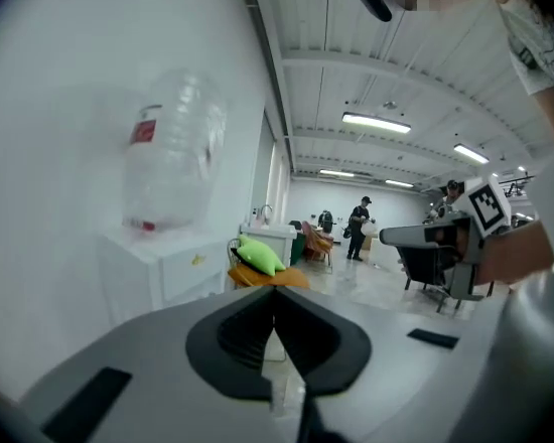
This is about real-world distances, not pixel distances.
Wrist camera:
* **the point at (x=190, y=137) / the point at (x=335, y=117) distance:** 3100 mm
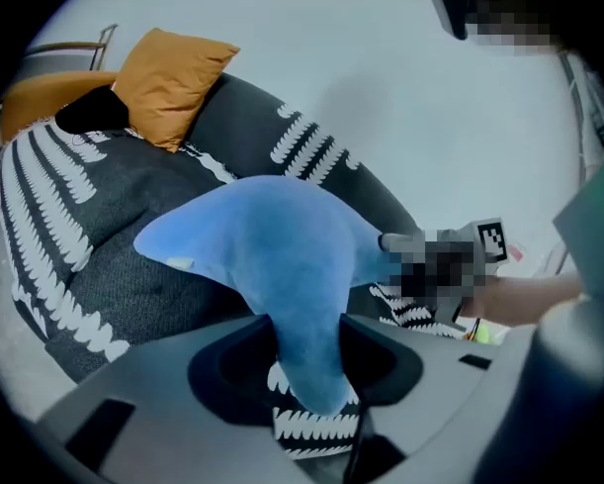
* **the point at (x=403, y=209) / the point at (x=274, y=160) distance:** 502 mm
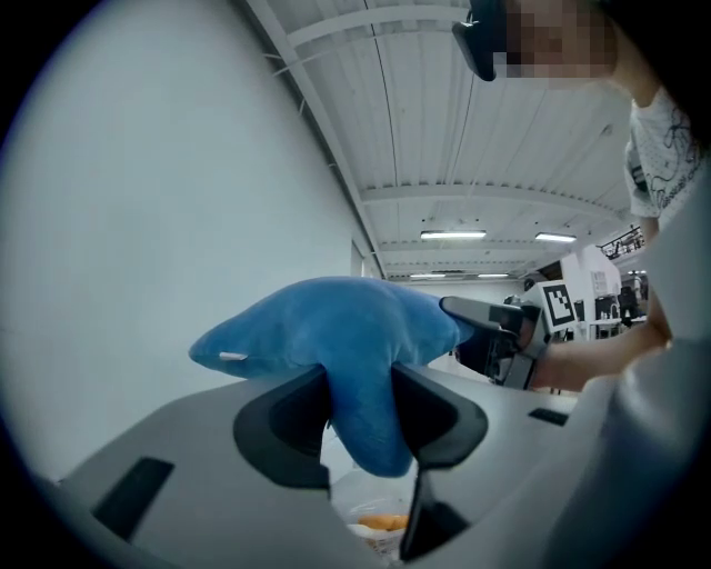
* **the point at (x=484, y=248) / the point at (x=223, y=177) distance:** 4649 mm
